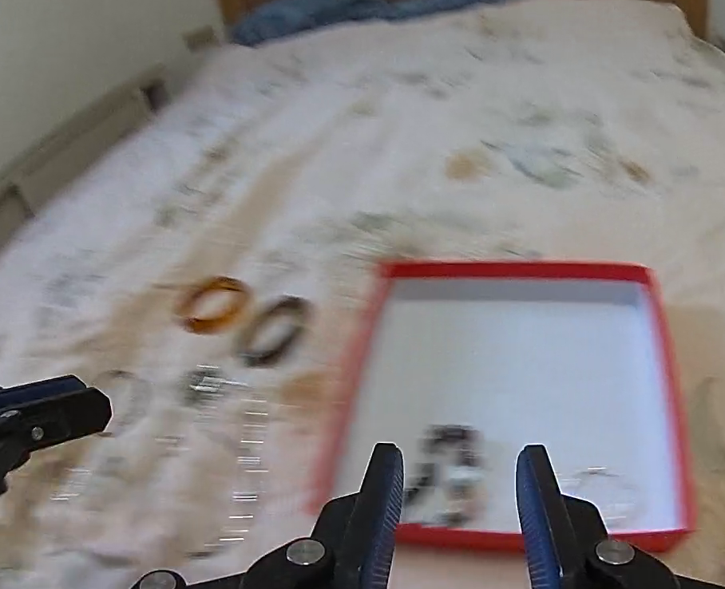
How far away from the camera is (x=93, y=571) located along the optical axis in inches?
11.19

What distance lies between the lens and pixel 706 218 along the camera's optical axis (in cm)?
38.8

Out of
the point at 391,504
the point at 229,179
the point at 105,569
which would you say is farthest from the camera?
the point at 229,179

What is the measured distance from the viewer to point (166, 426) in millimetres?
386

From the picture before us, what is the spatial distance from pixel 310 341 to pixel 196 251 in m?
0.228

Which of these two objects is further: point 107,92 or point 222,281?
point 107,92

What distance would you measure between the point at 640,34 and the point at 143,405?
1.325 m

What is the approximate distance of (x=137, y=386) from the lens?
1.439 feet

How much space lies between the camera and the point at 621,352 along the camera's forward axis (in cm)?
31.2

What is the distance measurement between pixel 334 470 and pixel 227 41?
2.129 metres

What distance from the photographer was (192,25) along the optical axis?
190.6 cm

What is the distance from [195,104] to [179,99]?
0.192m

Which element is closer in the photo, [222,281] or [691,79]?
[222,281]

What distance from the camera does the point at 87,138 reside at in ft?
5.678

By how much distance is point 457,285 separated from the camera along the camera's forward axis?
0.377 m

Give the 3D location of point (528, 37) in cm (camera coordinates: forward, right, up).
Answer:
(108.1, 39.0, 66.7)

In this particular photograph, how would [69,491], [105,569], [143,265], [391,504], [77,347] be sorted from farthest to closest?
[143,265], [77,347], [69,491], [105,569], [391,504]

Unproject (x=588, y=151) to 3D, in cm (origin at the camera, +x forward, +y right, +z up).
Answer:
(55.0, 27.3, 18.5)

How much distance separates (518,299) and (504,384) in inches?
3.13

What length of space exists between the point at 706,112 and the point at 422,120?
460 millimetres

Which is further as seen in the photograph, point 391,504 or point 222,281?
point 222,281

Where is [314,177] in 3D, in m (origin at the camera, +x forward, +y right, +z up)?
(0.656, -0.069, 0.158)

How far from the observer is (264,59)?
54.96 inches
